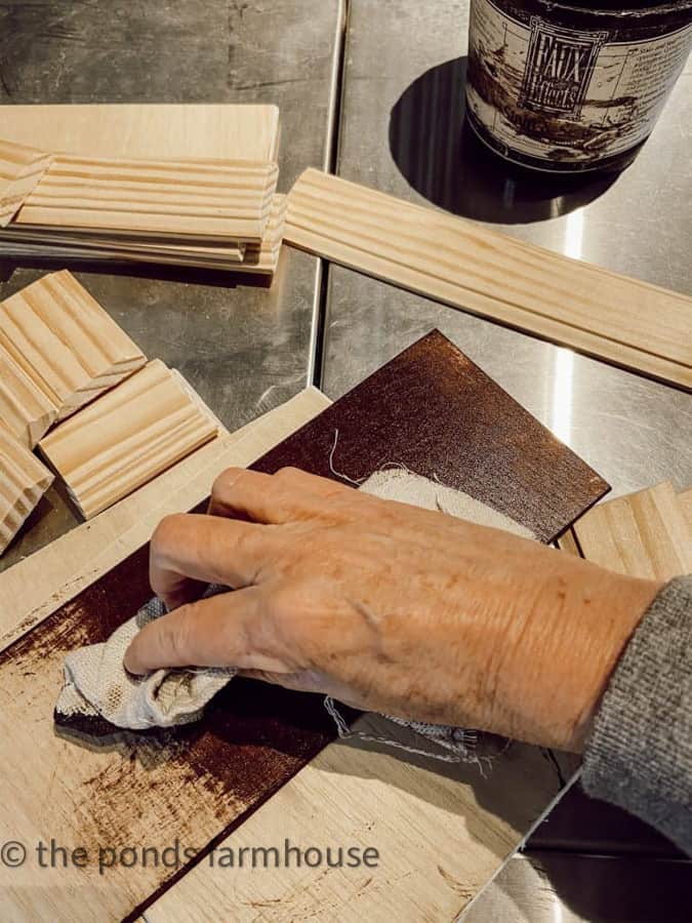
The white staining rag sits 364mm from the camera.
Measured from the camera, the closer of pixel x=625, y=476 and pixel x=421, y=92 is pixel x=625, y=476.
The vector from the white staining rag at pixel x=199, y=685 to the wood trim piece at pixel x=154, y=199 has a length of 223mm.
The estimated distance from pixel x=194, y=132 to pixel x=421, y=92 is 123mm.
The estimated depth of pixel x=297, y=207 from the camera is 504mm.
